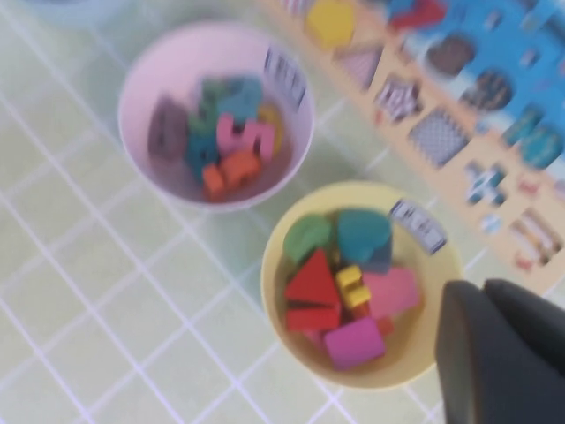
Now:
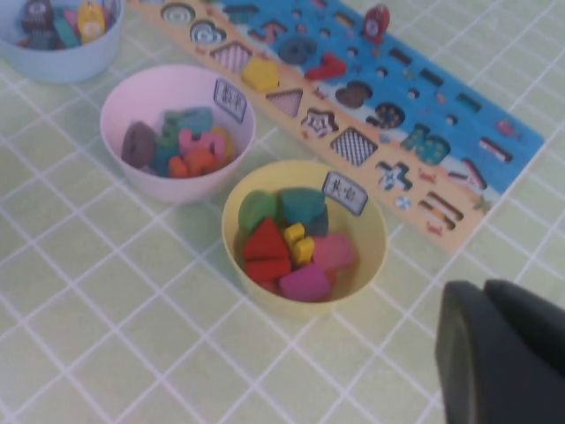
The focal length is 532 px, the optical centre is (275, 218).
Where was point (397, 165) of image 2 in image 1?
[492, 168]
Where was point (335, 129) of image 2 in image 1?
[419, 109]
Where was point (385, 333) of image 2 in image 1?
[442, 397]
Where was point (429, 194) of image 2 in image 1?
[526, 213]
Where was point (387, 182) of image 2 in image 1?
[474, 191]
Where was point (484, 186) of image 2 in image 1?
out of view
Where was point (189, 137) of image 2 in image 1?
[229, 129]
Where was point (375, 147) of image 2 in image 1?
[467, 140]
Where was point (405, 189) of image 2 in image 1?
[496, 204]
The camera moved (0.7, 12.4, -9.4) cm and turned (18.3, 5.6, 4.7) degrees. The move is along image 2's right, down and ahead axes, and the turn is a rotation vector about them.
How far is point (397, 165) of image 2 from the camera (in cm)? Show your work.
Match in image 1: (492, 168)
Lens distortion: small
Corrected for the turn = (492, 168) rotated by (-18.3, -5.6, -4.7) degrees = (438, 323)
Parallax in y = 323 - 165 = 158 px
Pixels from centre = 323 - 218 = 105 px
Depth = (focal length × move down - pixels from centre × move ahead) / parallax = (532 × 12.4 - 105 × (-9.4)) / 158 = (6596.8 - (-987)) / 158 = 7583.8 / 158 = 48.0 cm
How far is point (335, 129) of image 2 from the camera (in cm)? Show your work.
Match in image 1: (419, 109)
Lens distortion: small
Corrected for the turn = (419, 109) rotated by (-18.3, -5.6, -4.7) degrees = (360, 272)
Parallax in y = 272 - 129 = 143 px
Pixels from centre = 272 - 218 = 54 px
Depth = (focal length × move down - pixels from centre × move ahead) / parallax = (532 × 12.4 - 54 × (-9.4)) / 143 = (6596.8 - (-507.6)) / 143 = 7104.4 / 143 = 49.7 cm
